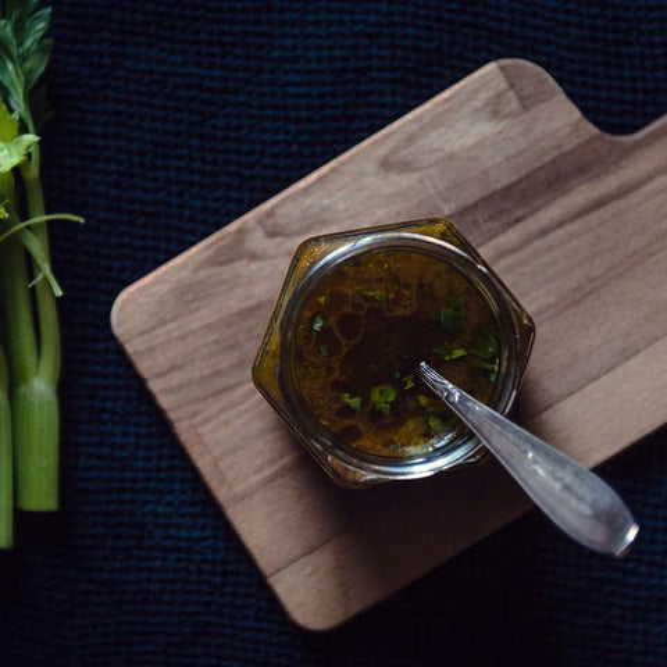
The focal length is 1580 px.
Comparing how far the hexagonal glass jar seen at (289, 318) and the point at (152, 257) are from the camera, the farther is the point at (152, 257).
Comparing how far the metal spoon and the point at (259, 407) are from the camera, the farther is the point at (259, 407).
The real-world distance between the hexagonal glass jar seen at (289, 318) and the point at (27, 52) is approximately 14 cm.
